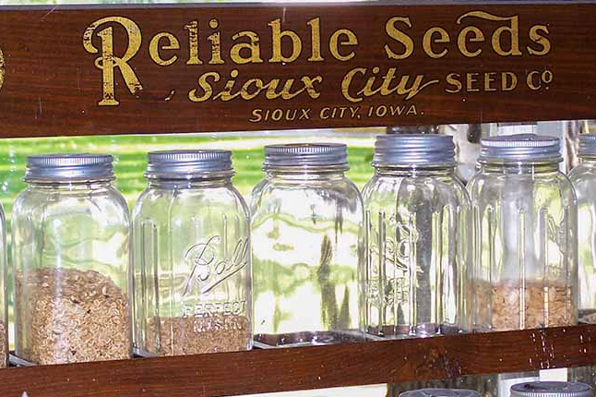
Need depth of the point at <396, 151> from the camera.

1.81 m

Depth of the glass mason jar at <71, 261> from the viewer?

1.74 m

What distance is there between the point at <368, 102> and the point at <202, 12>?

0.18 m

What's the distance from my viewpoint to the point at <40, 122>?

1.75 m

does the point at <368, 102> sit further than 0.94 m away from the lens

yes

What depth would a depth sensor at the camera report for the point at <202, 12>?

1.79 m

